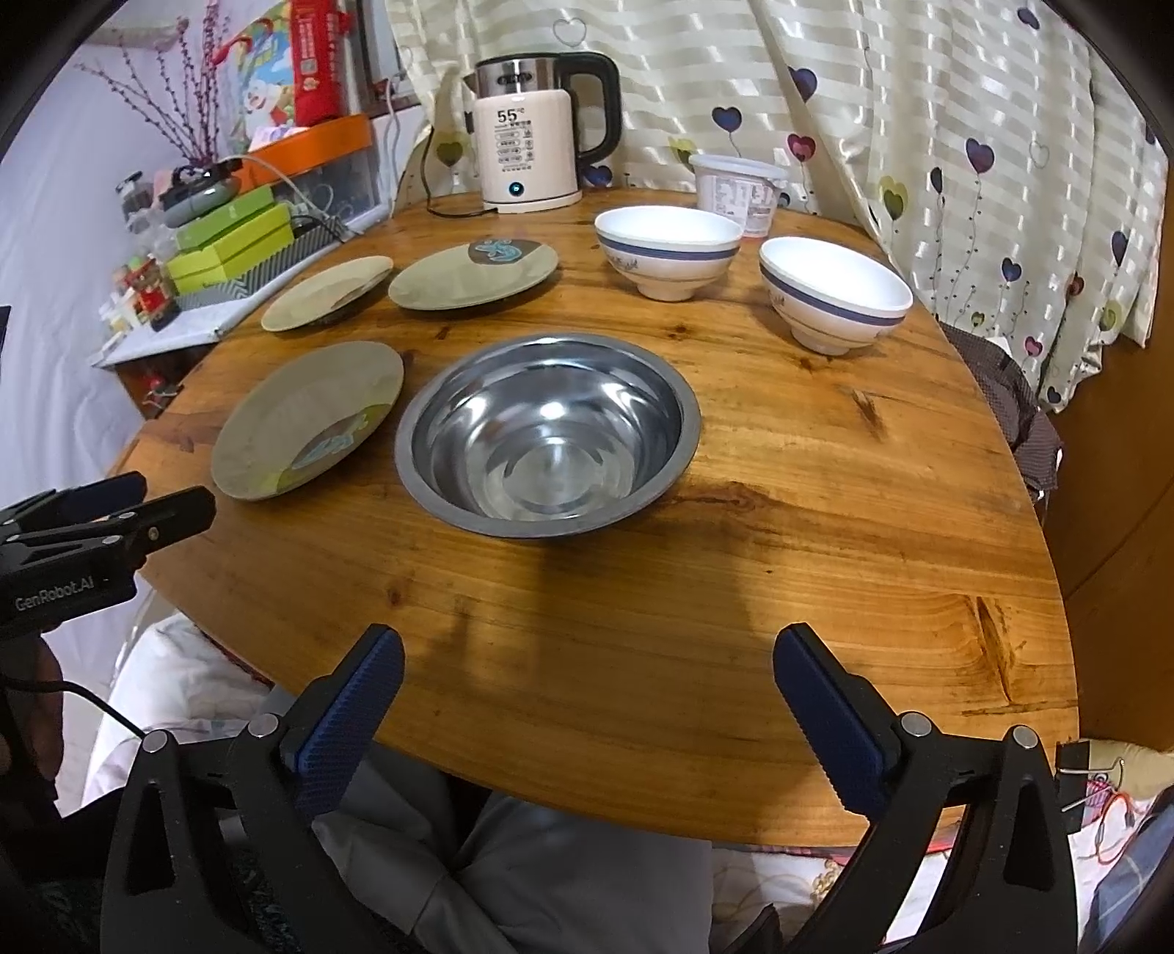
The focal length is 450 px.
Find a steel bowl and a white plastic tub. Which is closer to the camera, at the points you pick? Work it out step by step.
Steel bowl: at (547, 433), depth ≈ 22.6 cm
White plastic tub: at (738, 187), depth ≈ 37.9 cm
Depths: 22.6 < 37.9
Closer: steel bowl
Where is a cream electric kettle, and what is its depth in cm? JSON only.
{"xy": [524, 136], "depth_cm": 43.7}
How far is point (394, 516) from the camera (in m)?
0.206
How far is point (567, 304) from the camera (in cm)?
32.7
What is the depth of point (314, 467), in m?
0.215
